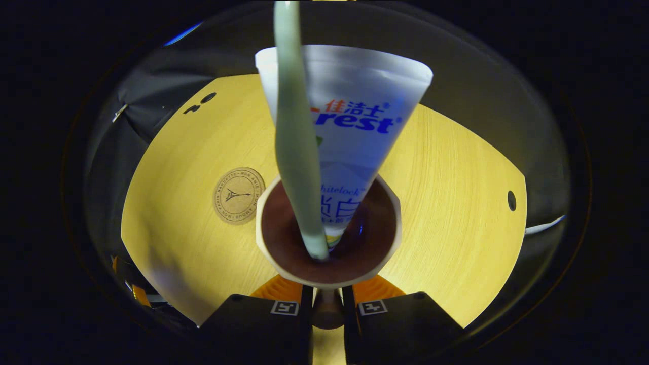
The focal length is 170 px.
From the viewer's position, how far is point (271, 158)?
0.238 metres

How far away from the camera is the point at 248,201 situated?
0.705ft

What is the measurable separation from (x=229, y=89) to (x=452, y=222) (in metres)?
0.620

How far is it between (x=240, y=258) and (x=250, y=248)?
2.5cm

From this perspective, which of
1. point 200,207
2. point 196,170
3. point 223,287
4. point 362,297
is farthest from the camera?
point 196,170

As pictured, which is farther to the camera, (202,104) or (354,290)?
(202,104)

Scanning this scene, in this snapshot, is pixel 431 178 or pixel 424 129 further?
pixel 424 129

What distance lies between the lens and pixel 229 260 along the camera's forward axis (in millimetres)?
184

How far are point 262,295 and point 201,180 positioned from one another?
255mm

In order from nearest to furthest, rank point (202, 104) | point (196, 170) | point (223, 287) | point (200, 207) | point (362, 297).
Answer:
1. point (362, 297)
2. point (223, 287)
3. point (200, 207)
4. point (196, 170)
5. point (202, 104)

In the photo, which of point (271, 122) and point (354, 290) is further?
point (271, 122)

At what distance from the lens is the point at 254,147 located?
0.811 feet

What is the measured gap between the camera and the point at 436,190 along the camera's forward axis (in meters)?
0.213

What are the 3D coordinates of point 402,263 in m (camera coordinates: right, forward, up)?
(0.104, 0.179, -0.115)

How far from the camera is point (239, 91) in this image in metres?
0.316

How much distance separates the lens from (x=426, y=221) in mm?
197

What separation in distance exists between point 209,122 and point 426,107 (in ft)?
1.656

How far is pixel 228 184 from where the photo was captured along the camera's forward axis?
0.225 meters

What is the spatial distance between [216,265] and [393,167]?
318 millimetres

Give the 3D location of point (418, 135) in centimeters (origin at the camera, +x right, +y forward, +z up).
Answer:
(17.0, 25.0, 10.9)

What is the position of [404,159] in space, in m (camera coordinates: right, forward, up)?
(0.125, 0.232, 0.049)

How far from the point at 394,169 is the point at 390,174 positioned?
1.3 centimetres

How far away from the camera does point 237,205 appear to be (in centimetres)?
21.3
